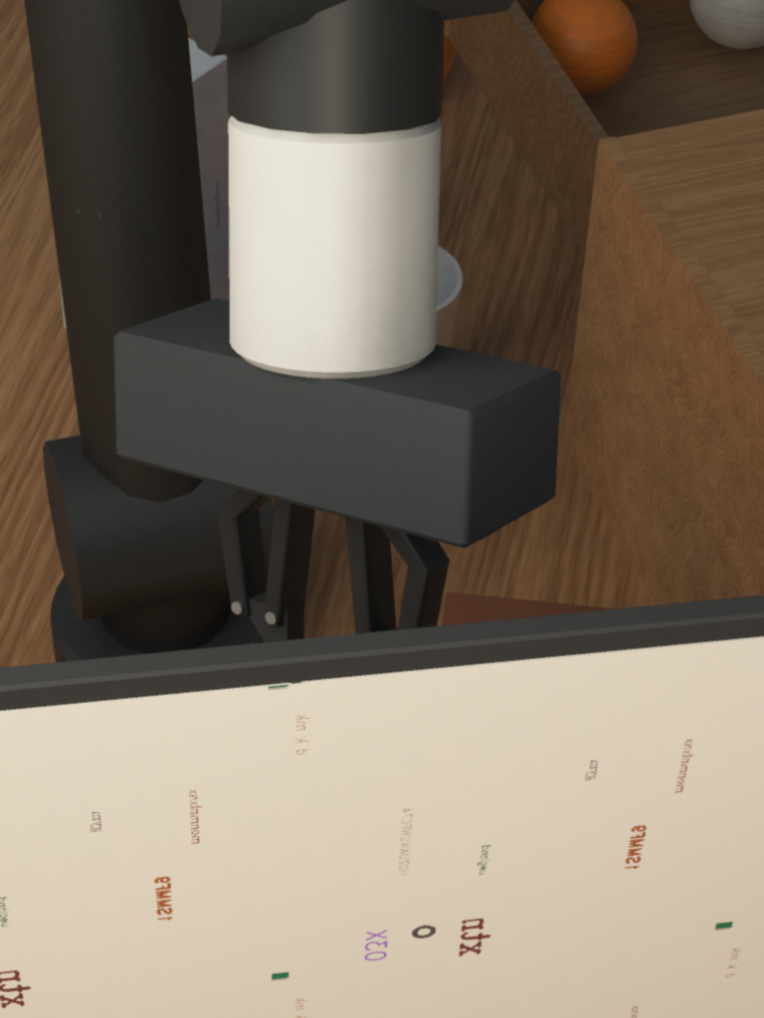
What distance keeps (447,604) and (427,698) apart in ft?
1.653

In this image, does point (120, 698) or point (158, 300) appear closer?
point (120, 698)

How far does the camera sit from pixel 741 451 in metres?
1.081

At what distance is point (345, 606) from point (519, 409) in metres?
0.506

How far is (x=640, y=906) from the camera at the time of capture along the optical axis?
71.3 cm

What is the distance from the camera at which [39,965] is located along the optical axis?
0.687 metres

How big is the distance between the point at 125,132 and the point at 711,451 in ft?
1.084

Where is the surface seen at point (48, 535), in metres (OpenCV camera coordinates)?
(-0.183, 0.014, 1.256)

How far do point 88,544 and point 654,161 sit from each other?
0.343 metres

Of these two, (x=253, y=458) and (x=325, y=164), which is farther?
(x=253, y=458)

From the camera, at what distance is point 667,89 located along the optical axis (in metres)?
1.366

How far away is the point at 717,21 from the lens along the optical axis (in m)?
1.363

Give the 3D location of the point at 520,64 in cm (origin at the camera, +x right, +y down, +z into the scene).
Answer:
(7.8, -25.0, 129.2)

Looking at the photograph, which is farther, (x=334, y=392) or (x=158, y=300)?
(x=158, y=300)

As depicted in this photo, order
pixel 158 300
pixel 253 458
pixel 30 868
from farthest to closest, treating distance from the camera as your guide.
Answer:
pixel 158 300, pixel 253 458, pixel 30 868

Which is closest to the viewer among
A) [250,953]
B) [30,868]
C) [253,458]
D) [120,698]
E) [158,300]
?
[120,698]

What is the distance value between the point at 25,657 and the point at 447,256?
0.317m

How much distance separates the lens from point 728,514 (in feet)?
3.648

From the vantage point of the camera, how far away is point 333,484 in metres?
0.745

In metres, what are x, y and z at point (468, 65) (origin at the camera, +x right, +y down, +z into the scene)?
(0.052, -0.267, 1.378)

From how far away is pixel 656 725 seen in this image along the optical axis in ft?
2.123

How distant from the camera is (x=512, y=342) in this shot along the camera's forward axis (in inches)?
54.22

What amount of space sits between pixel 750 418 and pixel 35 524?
41.5 cm
